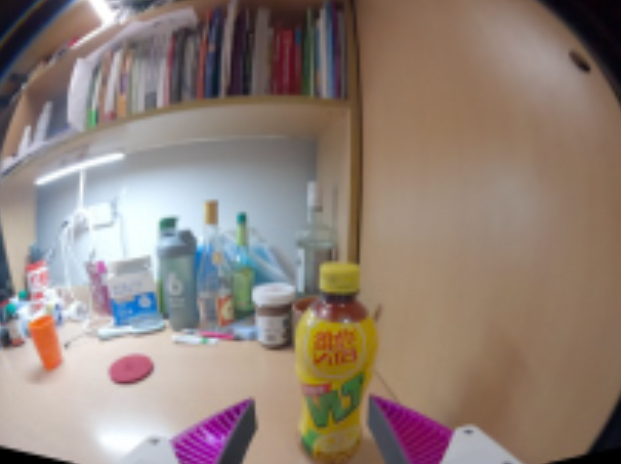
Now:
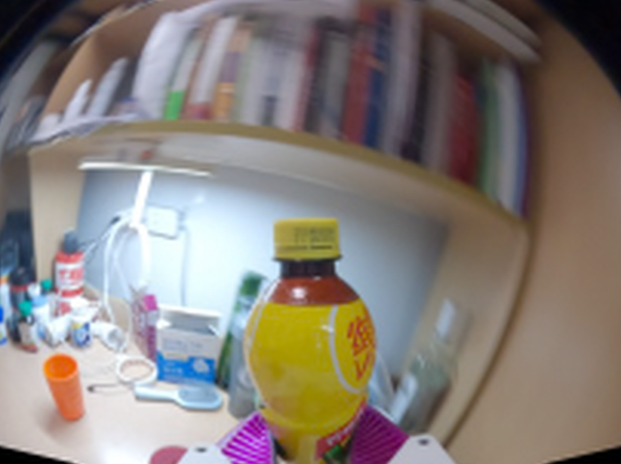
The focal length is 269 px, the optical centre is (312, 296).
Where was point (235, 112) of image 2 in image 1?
[130, 109]
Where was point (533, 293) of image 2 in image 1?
[369, 147]
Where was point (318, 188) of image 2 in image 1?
[209, 147]
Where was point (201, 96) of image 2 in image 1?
[109, 107]
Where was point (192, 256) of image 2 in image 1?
[127, 232]
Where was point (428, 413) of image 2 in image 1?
hidden
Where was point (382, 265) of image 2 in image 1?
[276, 190]
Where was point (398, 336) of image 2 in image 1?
hidden
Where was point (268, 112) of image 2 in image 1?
[150, 103]
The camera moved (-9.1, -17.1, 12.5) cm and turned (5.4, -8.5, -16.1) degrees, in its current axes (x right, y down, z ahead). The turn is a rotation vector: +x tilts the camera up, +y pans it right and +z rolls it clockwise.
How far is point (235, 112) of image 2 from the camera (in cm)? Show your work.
Same point in image 1: (130, 109)
Lens distortion: too large to triangulate
Depth ≈ 28.4 cm
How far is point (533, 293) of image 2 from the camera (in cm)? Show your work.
Same point in image 1: (369, 147)
Lens distortion: too large to triangulate
Depth ≈ 28.2 cm
